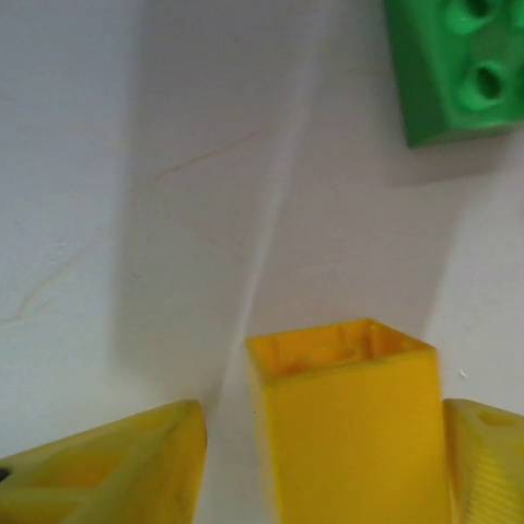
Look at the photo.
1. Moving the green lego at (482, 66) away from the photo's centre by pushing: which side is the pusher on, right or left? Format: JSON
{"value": "left"}
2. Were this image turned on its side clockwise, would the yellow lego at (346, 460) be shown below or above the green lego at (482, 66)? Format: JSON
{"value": "above"}
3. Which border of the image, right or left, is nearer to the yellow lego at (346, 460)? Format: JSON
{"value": "right"}
